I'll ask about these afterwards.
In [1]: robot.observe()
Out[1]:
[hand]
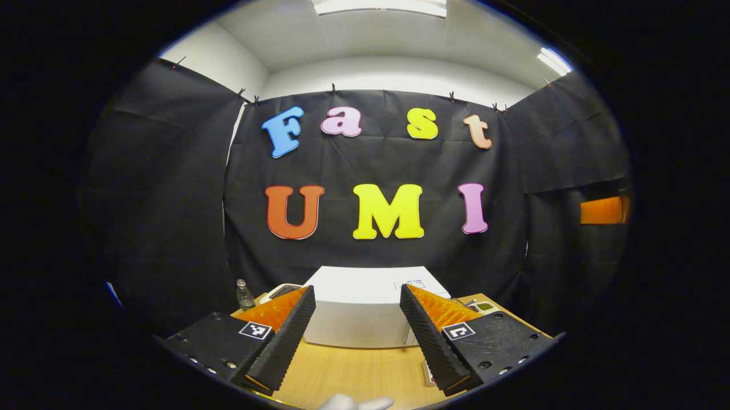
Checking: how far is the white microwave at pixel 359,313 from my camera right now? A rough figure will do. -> approximately 14 in
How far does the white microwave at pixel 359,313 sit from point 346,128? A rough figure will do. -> approximately 37 in
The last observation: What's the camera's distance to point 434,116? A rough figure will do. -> approximately 35 in
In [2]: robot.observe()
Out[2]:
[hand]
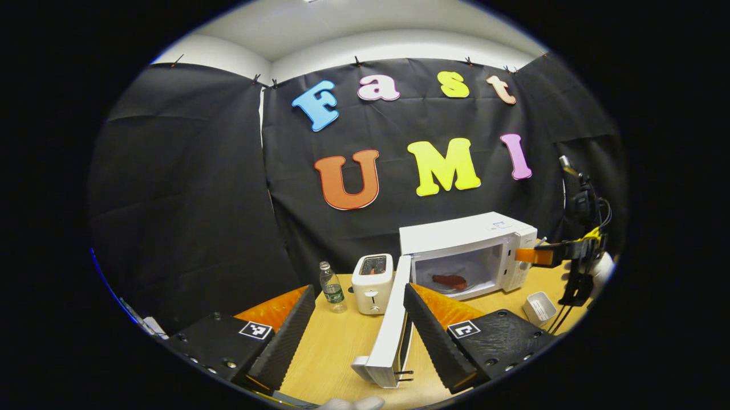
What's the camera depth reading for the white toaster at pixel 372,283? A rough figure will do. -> approximately 18 in
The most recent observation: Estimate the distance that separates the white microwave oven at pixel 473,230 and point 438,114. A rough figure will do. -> approximately 28 in
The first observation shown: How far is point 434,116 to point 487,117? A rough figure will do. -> approximately 16 in
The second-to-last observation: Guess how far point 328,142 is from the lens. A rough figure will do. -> approximately 35 in
